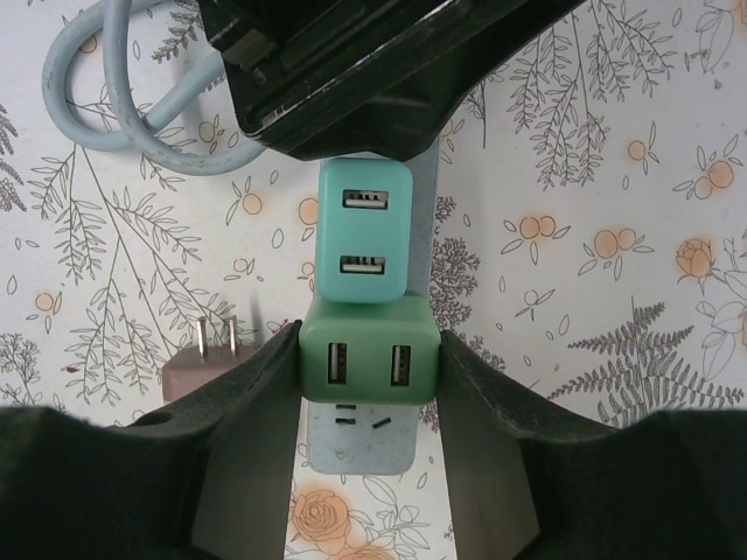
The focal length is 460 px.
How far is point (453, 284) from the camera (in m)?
0.205
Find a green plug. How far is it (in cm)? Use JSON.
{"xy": [370, 364], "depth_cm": 12.5}
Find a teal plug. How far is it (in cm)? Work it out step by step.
Location: (365, 247)
Edges: (361, 302), (367, 157)
Size in the image = sqrt((367 - 361)^2 + (302 - 157)^2) = 145 px
Physical size: about 3.9 cm
Depth = focal length * physical size / size in the image = 460 * 3.9 / 145 = 12.4 cm
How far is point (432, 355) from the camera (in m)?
0.125
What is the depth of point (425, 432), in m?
0.214
